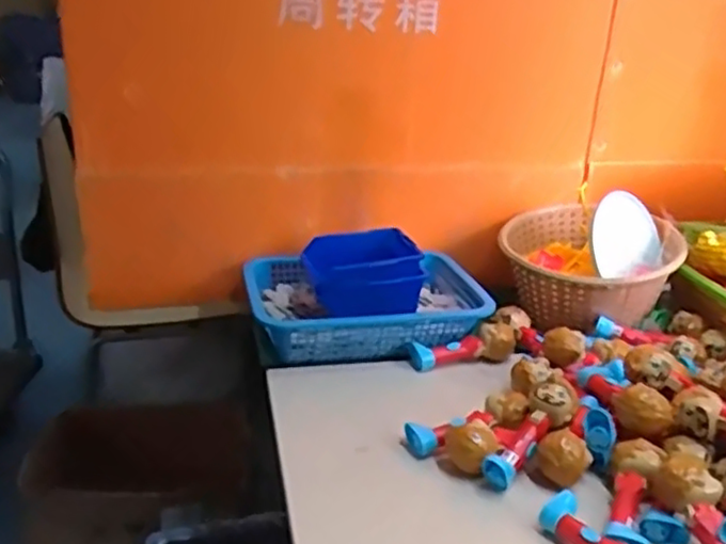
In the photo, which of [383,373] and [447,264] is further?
[447,264]

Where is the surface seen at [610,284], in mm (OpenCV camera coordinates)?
(297, 15, 863)

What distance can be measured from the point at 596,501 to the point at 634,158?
0.602m

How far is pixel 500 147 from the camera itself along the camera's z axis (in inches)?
40.86

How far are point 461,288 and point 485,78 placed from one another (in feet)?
0.967

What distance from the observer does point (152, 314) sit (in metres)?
1.616

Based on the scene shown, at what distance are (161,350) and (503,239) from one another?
105.7cm

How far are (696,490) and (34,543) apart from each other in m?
1.121

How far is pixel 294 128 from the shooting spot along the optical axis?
94.5 cm

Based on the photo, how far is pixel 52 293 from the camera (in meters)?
1.929

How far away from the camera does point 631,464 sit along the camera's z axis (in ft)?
2.047

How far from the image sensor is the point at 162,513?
47.51 inches

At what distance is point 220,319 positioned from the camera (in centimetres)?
174.3

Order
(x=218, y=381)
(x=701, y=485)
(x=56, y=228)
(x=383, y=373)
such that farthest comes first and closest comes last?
(x=218, y=381) → (x=56, y=228) → (x=383, y=373) → (x=701, y=485)

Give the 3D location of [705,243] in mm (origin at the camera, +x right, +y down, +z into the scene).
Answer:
(453, -37, 949)

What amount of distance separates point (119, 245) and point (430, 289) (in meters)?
0.422

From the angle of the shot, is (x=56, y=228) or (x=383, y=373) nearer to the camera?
(x=383, y=373)

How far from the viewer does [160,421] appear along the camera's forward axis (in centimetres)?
136.8

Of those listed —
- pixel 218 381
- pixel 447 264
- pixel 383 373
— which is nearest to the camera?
pixel 383 373

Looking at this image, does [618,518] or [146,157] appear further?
[146,157]

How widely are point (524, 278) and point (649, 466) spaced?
363mm

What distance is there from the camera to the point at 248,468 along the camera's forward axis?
132.6 cm

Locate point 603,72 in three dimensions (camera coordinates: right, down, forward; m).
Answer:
(0.338, -0.281, 1.007)
